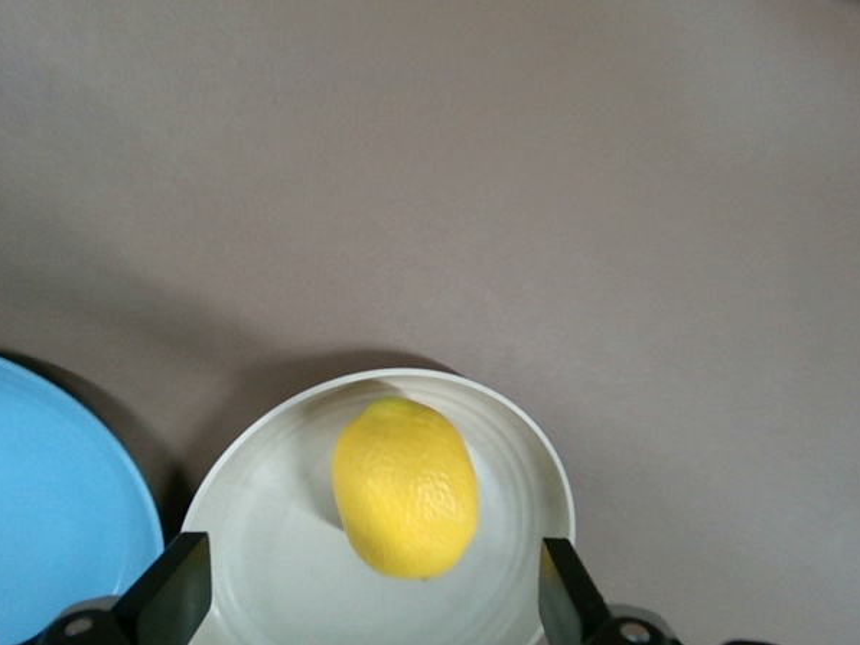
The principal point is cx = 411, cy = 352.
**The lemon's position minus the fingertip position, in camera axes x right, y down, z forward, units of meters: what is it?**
(0.008, -0.005, 0.071)

